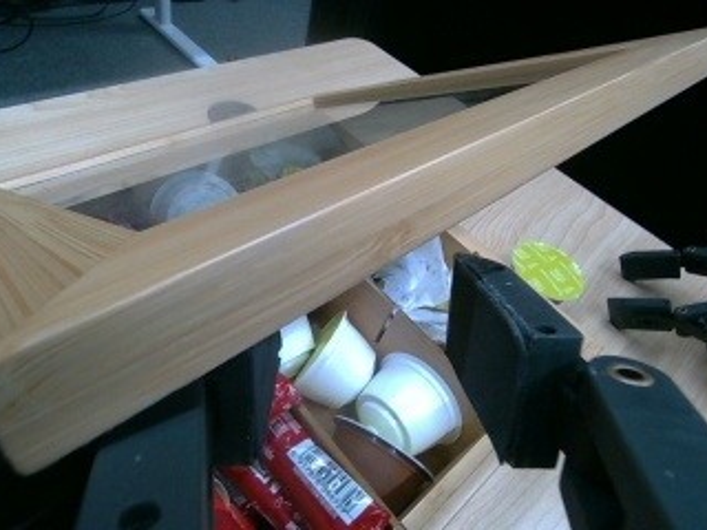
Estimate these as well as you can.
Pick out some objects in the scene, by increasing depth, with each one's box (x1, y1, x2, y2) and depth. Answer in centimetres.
red snack packet: [263, 411, 389, 530], 17.1 cm
red snack packet: [221, 462, 303, 530], 18.3 cm
clear plastic wrapper: [373, 239, 451, 344], 25.6 cm
green round lid: [513, 241, 585, 303], 33.0 cm

